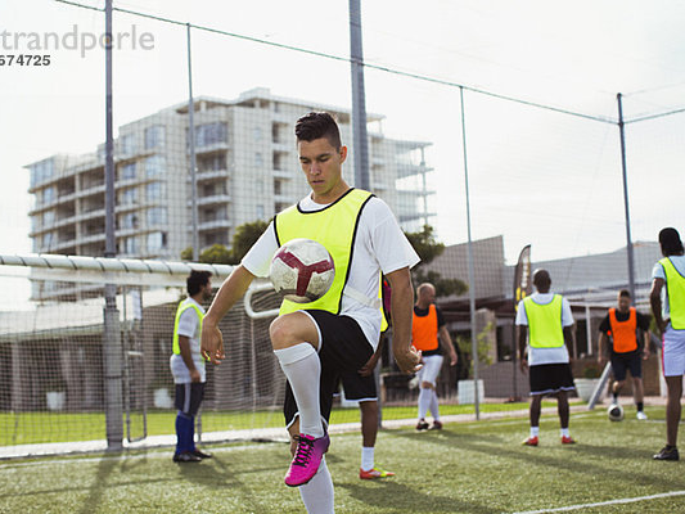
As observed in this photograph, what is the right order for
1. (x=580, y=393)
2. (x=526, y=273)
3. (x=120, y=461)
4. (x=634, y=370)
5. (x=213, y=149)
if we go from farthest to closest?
(x=213, y=149) → (x=580, y=393) → (x=526, y=273) → (x=634, y=370) → (x=120, y=461)

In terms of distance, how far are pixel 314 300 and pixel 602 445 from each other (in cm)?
648

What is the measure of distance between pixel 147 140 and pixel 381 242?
20.4m

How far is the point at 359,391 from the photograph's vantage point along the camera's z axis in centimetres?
695

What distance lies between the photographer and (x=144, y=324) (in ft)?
41.9

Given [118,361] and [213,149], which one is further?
[213,149]

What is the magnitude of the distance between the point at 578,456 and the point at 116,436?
19.4ft

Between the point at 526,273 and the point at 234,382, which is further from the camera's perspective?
the point at 526,273

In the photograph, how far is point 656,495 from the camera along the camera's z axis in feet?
17.1

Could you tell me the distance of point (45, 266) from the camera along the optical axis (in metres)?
9.44

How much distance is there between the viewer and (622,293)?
12.0 metres

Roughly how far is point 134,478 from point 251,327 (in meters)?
4.78

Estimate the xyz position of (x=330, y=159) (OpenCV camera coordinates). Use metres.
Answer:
(-0.05, -0.39, 3.22)

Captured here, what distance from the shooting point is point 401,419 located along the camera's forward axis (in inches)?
567

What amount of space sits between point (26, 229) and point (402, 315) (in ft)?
32.1

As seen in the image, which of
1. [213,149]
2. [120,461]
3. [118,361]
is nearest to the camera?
[120,461]

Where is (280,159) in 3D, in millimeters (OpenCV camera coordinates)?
(-3635, -5720, 47103)

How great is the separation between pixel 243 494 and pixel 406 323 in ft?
11.2

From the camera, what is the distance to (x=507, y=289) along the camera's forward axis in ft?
64.4

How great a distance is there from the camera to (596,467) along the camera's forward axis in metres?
6.79

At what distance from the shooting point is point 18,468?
8646 mm

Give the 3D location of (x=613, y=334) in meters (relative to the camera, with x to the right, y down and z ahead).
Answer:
(4.25, 1.22, 12.46)

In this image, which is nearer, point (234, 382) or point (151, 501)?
point (151, 501)
